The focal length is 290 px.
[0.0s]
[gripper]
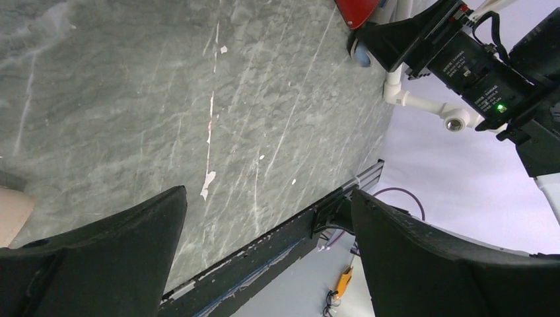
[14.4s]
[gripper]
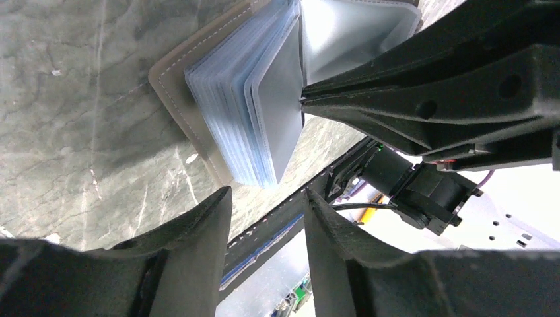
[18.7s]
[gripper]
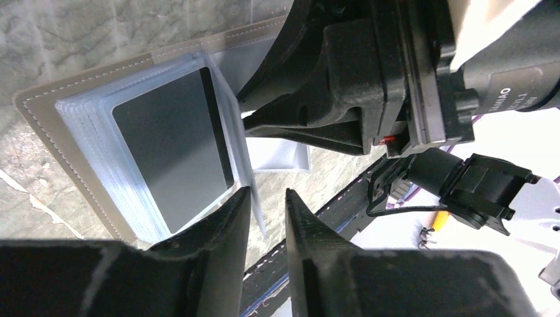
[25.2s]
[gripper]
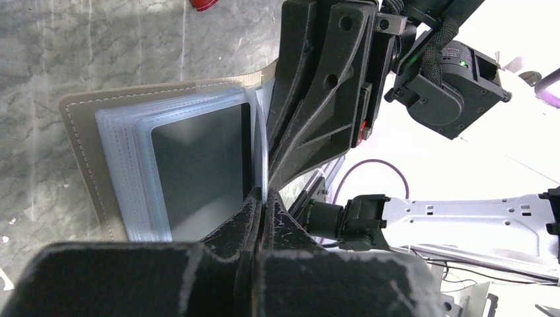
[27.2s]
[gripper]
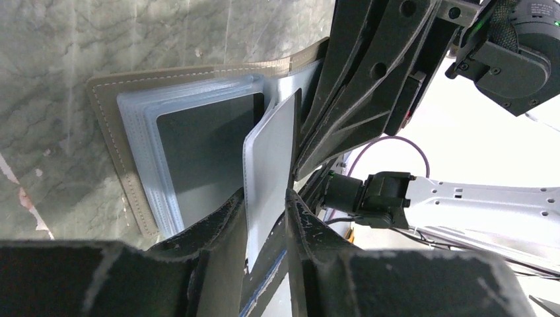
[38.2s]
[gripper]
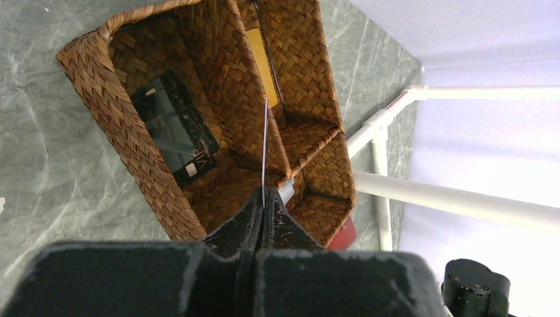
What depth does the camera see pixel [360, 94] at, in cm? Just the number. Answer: 49.6
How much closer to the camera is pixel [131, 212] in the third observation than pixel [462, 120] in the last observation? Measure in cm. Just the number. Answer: 56.8
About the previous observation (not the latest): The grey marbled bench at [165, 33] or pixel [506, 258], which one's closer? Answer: grey marbled bench at [165, 33]
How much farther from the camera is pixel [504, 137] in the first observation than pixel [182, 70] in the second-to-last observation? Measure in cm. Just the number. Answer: 14.8
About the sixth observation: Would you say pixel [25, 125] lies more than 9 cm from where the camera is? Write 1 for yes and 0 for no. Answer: 1
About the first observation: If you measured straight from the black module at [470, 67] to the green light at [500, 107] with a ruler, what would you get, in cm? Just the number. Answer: 5.4
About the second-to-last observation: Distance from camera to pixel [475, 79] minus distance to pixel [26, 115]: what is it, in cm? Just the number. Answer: 10.9
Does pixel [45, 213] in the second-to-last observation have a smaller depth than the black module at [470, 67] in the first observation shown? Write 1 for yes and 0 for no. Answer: 1
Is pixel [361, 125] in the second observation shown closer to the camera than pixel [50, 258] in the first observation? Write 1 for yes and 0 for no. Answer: 0
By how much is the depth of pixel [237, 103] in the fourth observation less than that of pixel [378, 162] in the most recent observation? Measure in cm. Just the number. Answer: 40.0
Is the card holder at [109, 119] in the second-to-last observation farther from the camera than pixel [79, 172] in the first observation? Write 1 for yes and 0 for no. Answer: 0
